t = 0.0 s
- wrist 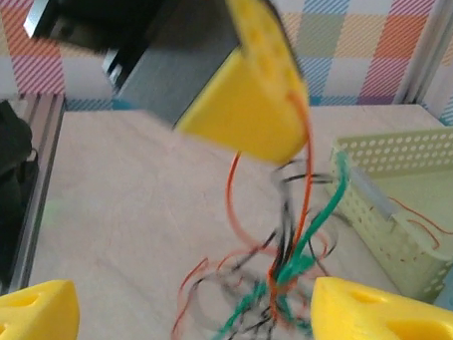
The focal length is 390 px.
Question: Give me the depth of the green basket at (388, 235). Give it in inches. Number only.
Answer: 17.9

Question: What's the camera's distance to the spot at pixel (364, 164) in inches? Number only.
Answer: 23.0

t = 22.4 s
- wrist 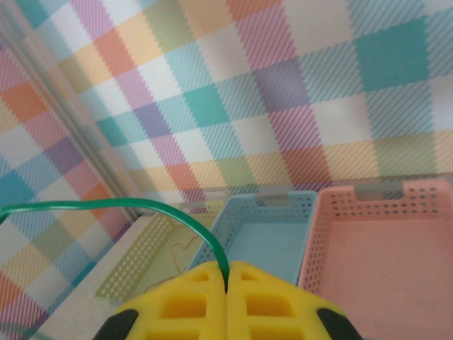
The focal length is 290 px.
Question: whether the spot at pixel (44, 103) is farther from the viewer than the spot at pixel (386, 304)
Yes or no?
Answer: yes

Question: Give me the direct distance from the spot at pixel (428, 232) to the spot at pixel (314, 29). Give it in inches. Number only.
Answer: 15.4

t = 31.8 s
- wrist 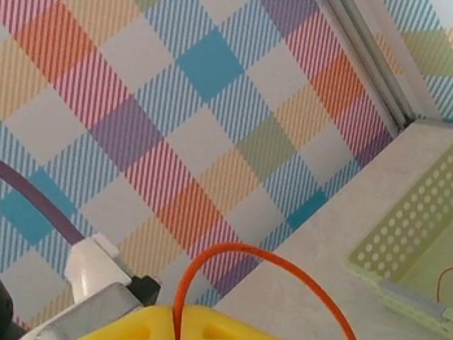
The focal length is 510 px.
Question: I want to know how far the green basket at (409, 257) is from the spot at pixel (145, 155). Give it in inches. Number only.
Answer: 15.7

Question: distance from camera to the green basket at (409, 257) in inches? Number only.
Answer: 26.3

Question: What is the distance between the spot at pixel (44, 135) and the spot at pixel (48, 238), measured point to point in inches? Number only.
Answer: 6.2

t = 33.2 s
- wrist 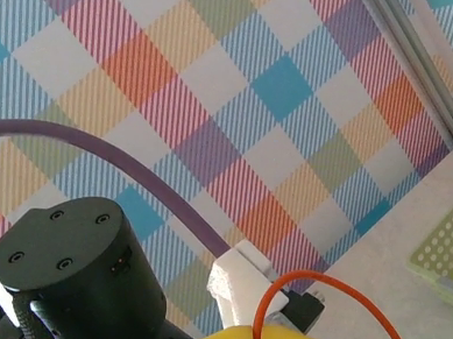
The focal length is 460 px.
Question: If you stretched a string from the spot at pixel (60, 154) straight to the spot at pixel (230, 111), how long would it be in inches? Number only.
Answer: 11.1

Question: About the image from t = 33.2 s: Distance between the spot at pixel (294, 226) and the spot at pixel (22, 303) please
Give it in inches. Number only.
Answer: 27.6

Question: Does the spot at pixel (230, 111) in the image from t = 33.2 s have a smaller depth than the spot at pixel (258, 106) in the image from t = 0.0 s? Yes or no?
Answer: no

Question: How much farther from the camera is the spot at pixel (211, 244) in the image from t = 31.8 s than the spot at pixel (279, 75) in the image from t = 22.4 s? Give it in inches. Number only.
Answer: 14.5

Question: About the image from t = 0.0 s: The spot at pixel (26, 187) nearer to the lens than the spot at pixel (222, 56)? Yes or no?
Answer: no

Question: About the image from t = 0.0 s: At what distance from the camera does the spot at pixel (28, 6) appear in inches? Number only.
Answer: 23.6

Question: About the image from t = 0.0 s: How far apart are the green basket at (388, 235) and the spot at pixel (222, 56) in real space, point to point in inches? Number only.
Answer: 15.4

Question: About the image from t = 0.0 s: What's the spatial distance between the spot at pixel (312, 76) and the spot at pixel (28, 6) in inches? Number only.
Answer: 21.5

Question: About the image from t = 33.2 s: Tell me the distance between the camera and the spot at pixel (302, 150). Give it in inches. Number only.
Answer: 32.8

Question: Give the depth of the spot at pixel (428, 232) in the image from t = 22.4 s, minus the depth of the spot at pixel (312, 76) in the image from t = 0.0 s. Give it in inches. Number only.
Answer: -12.5

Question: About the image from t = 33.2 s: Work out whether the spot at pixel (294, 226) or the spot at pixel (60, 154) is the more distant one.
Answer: spot at pixel (294, 226)

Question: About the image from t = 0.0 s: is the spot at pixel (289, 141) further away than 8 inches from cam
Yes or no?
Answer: no

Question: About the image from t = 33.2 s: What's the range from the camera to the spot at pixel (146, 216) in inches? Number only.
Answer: 30.5

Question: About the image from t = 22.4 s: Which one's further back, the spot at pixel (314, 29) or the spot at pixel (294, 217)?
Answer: spot at pixel (294, 217)

